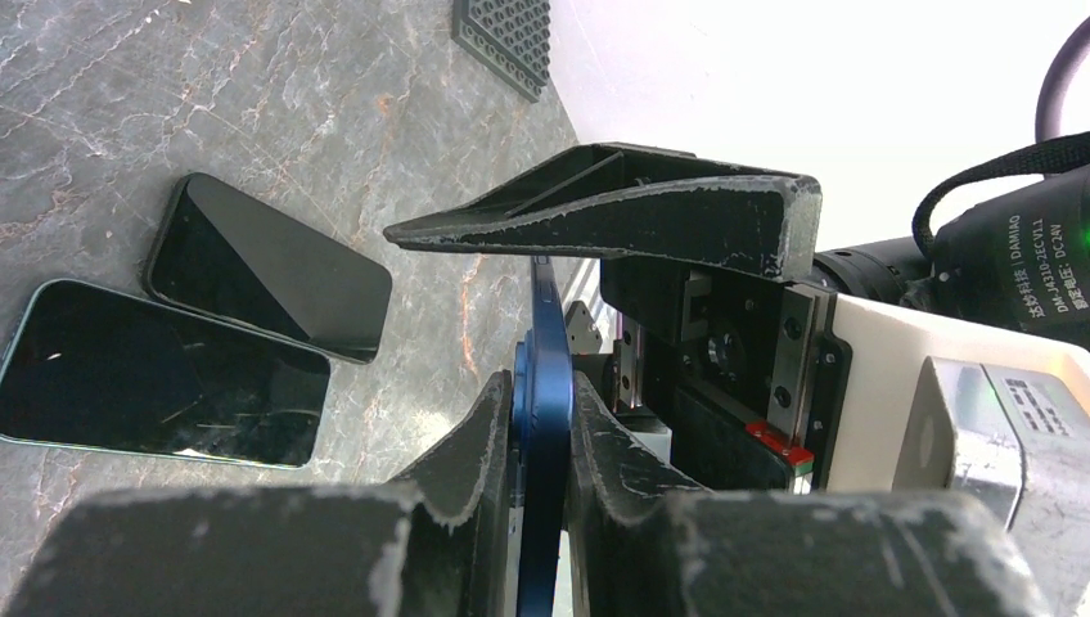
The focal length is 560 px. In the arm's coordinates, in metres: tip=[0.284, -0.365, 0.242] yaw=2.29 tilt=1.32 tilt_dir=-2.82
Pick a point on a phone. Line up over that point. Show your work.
Phone: at (138, 378)
Spot straight below the gripper: (166, 405)
Error right in the picture ~ -0.014 m
Error up in the picture ~ 0.012 m
Picture right, in the arm's axes = (cos(yaw), sin(yaw)) = (cos(2.29), sin(2.29)) = (-0.659, 0.752)
Picture up, in the arm's axes = (-sin(yaw), cos(yaw)) = (-0.752, -0.659)
Move = error right * picture right + error up * picture up = -0.014 * (-0.659, 0.752) + 0.012 * (-0.752, -0.659) = (0.000, -0.018) m
Target = tip + move = (0.284, -0.365) + (0.000, -0.018) = (0.284, -0.383) m
Length of the move = sqrt(0.000**2 + (-0.018)**2) = 0.018 m
Lined up before moving (within 0.02 m)? 0.018 < 0.02, so yes
